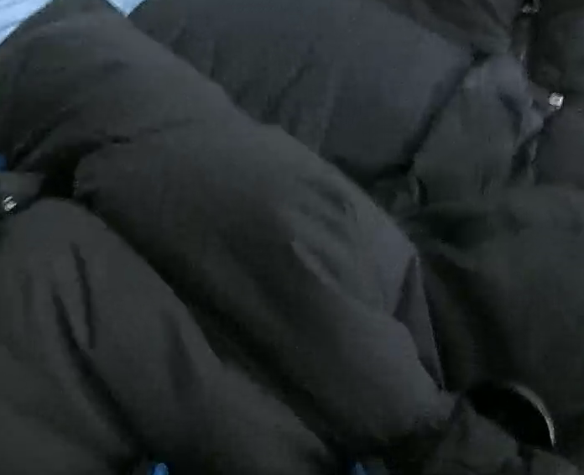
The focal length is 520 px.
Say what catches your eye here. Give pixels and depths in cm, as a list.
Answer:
- sleeve (268, 258): 11.5 cm

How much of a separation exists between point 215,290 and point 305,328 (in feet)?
0.074

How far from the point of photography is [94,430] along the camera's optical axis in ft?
0.350

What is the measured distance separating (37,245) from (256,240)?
5.7 centimetres

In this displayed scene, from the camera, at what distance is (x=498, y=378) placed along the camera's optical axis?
11.6cm

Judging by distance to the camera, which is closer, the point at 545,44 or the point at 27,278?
the point at 27,278

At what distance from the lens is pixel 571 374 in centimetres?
11.1

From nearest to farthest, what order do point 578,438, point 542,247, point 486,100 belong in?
1. point 578,438
2. point 542,247
3. point 486,100

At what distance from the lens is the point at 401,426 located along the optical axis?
0.107 meters

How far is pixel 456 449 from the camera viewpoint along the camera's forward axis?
103mm

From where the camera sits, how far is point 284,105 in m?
0.235

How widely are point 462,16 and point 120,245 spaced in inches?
9.71

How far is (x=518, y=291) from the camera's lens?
121 mm

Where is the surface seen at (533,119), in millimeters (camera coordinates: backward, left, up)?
(-220, -111, 59)

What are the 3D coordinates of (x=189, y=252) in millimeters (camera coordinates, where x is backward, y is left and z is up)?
(-121, 24, -3)

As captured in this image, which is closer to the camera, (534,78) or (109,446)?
(109,446)

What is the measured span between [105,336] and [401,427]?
0.229 ft

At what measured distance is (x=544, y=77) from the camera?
0.852 ft
